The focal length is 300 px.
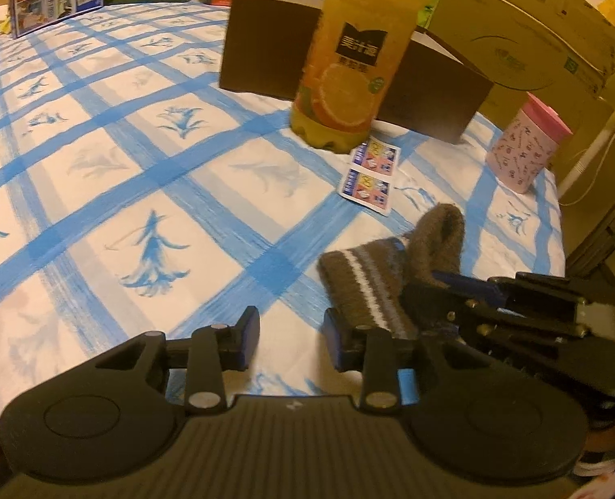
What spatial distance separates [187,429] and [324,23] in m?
0.280

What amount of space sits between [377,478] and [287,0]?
582 millimetres

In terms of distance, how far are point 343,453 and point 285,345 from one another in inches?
4.85

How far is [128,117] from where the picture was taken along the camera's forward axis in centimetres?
23.9

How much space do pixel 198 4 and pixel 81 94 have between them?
574 millimetres

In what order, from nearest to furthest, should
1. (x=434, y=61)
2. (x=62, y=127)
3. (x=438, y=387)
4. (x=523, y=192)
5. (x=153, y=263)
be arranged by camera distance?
(x=438, y=387), (x=153, y=263), (x=62, y=127), (x=434, y=61), (x=523, y=192)

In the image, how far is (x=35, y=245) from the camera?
14.5cm

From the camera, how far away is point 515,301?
0.506 feet

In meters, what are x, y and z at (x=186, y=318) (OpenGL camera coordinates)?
(-0.068, -0.040, -0.158)

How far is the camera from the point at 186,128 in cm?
25.0

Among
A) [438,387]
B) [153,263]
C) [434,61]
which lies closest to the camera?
[438,387]

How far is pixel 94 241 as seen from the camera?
0.164 metres

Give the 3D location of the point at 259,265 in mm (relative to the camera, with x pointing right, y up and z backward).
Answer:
(-31, -10, -192)

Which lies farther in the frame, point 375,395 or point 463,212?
point 463,212

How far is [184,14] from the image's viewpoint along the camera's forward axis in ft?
1.594

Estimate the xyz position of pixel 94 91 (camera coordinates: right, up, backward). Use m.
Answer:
(-0.248, 0.185, -0.252)

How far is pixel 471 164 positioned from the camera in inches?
14.22

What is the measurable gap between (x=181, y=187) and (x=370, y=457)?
21.4 cm

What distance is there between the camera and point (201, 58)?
0.347 m

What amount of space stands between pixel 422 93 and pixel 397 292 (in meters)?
0.274

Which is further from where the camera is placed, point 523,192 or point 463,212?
point 523,192

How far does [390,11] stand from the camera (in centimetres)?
17.8
